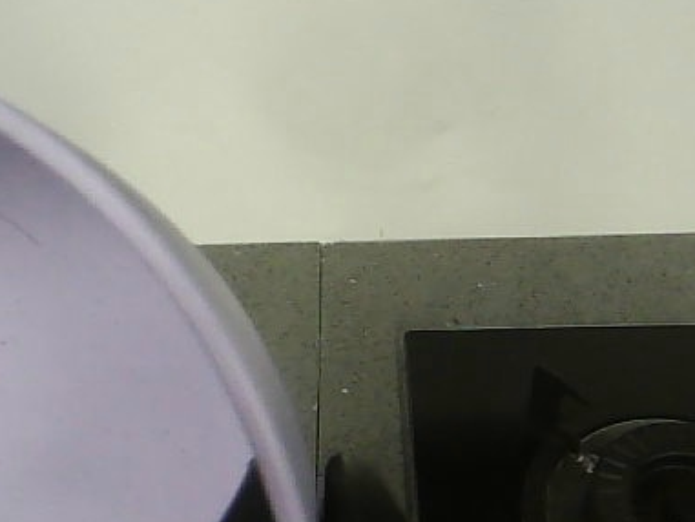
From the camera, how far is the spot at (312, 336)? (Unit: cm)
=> It's about 62.4 centimetres away.
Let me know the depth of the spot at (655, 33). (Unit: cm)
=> I'd say 60.1 centimetres.
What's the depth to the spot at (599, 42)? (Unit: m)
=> Looks like 0.605 metres.
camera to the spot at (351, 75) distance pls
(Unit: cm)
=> Estimated at 62.1 centimetres.
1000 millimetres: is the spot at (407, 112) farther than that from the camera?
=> no
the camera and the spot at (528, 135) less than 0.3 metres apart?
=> no
